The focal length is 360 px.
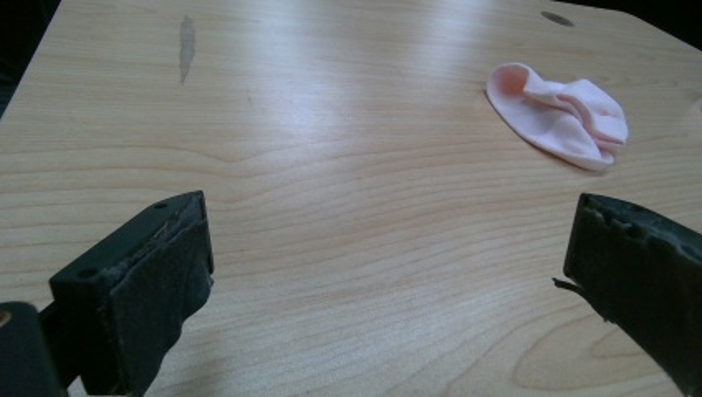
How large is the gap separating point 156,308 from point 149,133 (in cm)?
12.4

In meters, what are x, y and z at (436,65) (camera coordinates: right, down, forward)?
(0.069, -0.108, 0.290)

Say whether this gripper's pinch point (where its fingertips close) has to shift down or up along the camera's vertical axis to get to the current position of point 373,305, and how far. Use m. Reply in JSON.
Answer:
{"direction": "down", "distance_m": 0.031}

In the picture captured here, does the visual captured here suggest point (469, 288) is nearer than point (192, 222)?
No

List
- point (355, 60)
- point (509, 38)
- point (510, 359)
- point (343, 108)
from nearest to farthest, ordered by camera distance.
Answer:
point (510, 359)
point (343, 108)
point (355, 60)
point (509, 38)

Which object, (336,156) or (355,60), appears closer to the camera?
(336,156)

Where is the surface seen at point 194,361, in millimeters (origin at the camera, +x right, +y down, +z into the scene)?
(-46, 47, 104)

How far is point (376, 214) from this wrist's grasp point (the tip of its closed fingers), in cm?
4.7

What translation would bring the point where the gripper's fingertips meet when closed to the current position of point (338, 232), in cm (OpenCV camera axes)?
(-1.5, 0.6, 3.5)

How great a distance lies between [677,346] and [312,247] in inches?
4.21

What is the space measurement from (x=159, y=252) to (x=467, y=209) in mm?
145

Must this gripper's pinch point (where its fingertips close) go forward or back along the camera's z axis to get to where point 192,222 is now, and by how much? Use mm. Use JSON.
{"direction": "back", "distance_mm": 36}

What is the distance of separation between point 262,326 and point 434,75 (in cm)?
23.0

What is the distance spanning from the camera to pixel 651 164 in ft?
0.838

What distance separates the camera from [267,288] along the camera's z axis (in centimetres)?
12.5

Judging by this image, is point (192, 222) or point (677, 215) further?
point (677, 215)

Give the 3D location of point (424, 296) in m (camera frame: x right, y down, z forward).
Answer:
(0.028, 0.037, 0.137)

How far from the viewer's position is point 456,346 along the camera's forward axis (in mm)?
126

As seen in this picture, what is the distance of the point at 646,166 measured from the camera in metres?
0.252

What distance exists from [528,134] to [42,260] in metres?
0.258

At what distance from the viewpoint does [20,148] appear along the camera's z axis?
14.2 cm

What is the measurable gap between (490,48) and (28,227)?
367 mm

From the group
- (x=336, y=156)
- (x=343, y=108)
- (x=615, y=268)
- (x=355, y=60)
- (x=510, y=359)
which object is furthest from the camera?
(x=355, y=60)

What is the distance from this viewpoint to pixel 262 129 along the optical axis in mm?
183

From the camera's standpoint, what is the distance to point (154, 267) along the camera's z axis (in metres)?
0.064

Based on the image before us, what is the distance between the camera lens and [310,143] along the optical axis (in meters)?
0.185

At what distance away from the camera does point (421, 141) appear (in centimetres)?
20.9
